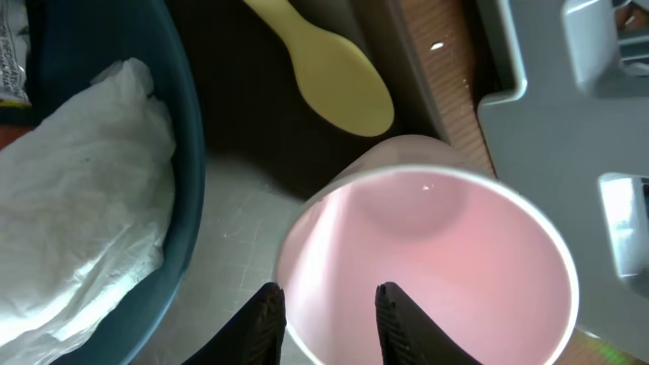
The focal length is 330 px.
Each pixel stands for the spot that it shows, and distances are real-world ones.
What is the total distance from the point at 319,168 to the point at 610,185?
12.3 cm

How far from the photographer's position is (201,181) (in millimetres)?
100

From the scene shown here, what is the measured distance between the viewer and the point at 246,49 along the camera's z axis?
14.0 cm

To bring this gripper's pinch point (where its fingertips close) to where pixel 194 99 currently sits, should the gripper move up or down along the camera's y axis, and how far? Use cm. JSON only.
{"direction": "up", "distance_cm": 5.8}

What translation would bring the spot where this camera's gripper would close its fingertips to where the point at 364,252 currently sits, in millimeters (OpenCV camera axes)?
(17, -5, 42)

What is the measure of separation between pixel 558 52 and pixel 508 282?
88mm

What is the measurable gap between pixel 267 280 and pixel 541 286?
11.8cm

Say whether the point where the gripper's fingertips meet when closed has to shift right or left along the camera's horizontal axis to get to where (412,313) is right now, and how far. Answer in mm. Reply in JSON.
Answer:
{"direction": "right", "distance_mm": 20}

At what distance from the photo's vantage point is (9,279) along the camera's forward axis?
3.43 inches

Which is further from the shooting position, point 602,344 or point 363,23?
point 602,344

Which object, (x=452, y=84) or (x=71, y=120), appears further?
(x=452, y=84)

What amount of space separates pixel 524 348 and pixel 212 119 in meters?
0.139

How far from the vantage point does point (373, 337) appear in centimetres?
11.1

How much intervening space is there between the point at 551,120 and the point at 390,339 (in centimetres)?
12.0

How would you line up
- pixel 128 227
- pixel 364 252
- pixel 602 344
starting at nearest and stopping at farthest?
pixel 128 227 → pixel 364 252 → pixel 602 344

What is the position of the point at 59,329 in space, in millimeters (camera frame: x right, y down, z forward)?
(-79, 43, 96)

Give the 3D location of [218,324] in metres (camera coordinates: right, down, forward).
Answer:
(-0.054, 0.071, 0.164)

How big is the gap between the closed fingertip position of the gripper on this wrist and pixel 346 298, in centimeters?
2.5

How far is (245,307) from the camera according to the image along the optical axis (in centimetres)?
7.6

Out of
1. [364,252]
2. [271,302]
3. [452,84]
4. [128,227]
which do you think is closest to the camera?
[271,302]

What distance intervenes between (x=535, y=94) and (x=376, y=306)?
0.115 meters

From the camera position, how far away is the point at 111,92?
0.098m

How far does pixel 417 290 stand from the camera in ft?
0.416

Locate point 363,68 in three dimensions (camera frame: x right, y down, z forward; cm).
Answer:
(1.6, -5.1, 14.6)

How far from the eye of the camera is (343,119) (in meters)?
0.149

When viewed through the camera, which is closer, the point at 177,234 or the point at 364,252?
the point at 177,234

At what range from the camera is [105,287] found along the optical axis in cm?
10.2
